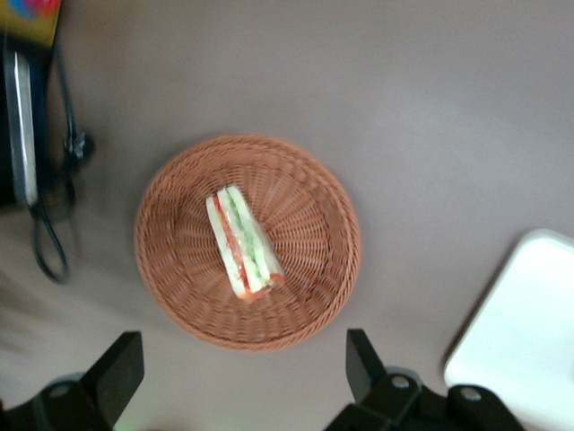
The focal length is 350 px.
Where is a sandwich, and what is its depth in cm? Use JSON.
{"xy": [243, 243], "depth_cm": 40.8}
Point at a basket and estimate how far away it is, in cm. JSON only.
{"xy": [179, 296], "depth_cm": 49.6}
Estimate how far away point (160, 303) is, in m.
0.472
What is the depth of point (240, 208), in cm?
43.5
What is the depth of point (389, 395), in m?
0.099
